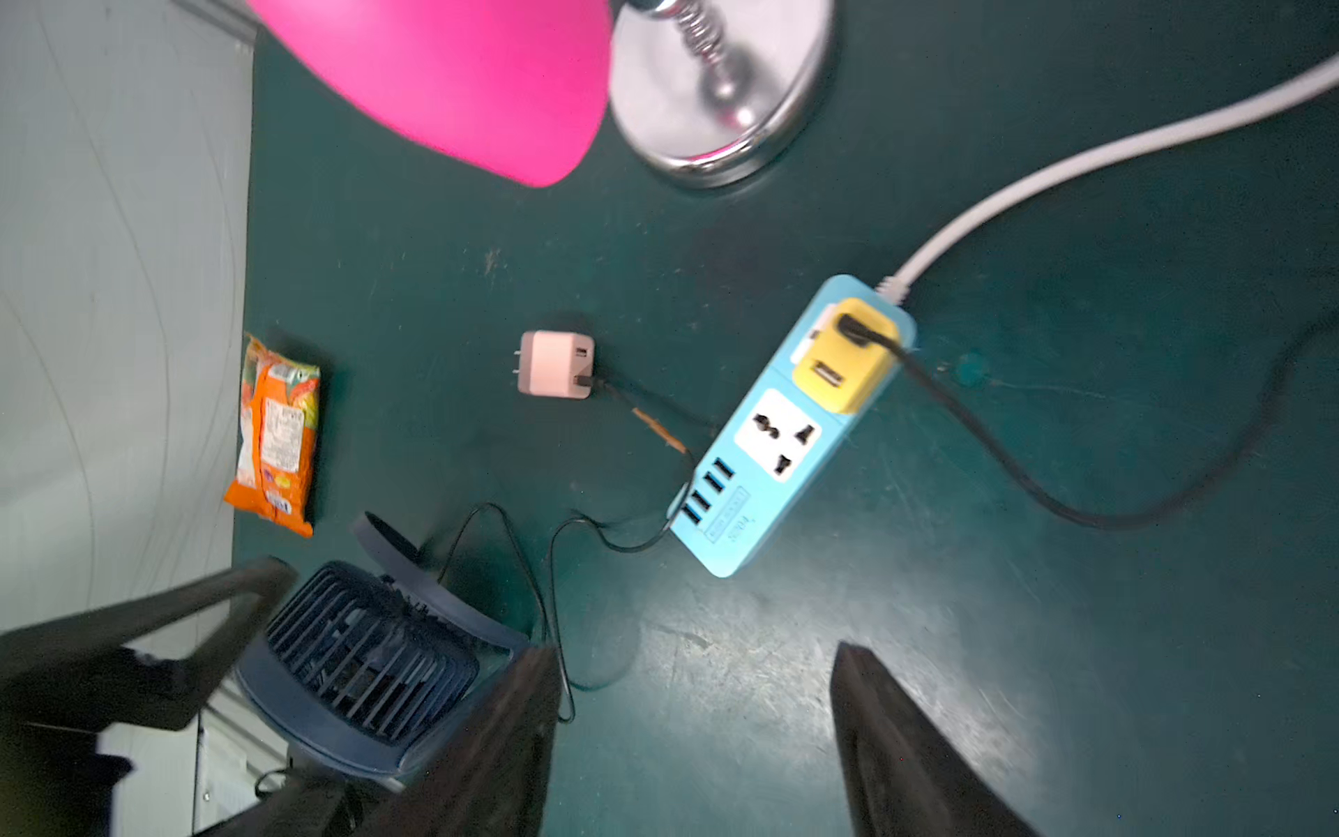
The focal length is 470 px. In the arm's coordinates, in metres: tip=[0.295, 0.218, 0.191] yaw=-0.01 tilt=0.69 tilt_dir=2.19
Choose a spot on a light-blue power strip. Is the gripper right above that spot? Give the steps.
Light-blue power strip: pixel (741, 495)
Going straight down, the gripper lands at: (828, 535)
Offset right in the picture ≈ -0.039 m
Offset up in the picture ≈ 0.022 m
Picture right, in the arm's axes = (cos(yaw), sin(yaw)) = (cos(-0.01), sin(-0.01)) = (1.000, -0.010)
Picture up, in the arm's axes = (-sin(yaw), cos(yaw)) = (0.010, 1.000)
Move = offset right * picture right + offset up * picture up = -0.039 * (1.000, -0.010) + 0.022 * (0.010, 1.000) = (-0.039, 0.022) m
Goal = tip + move = (0.295, 0.218) + (-0.039, 0.022) = (0.256, 0.240) m
Length of the move = sqrt((-0.039)^2 + 0.022^2) = 0.045 m
Lined up (within 0.02 m)? 0.045 >= 0.02, so no
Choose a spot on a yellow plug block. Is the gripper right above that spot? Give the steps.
Yellow plug block: pixel (839, 373)
Going straight down, the gripper lands at: (828, 535)
Offset right in the picture ≈ 0.017 m
Offset up in the picture ≈ 0.073 m
Picture right, in the arm's axes = (cos(yaw), sin(yaw)) = (cos(-0.01), sin(-0.01)) = (1.000, -0.010)
Picture up, in the arm's axes = (-sin(yaw), cos(yaw)) = (0.010, 1.000)
Move = offset right * picture right + offset up * picture up = 0.017 * (1.000, -0.010) + 0.073 * (0.010, 1.000) = (0.018, 0.073) m
Goal = tip + move = (0.295, 0.218) + (0.018, 0.073) = (0.313, 0.291) m
Length of the move = sqrt(0.018^2 + 0.073^2) = 0.075 m
Lined up (within 0.02 m)? 0.075 >= 0.02, so no
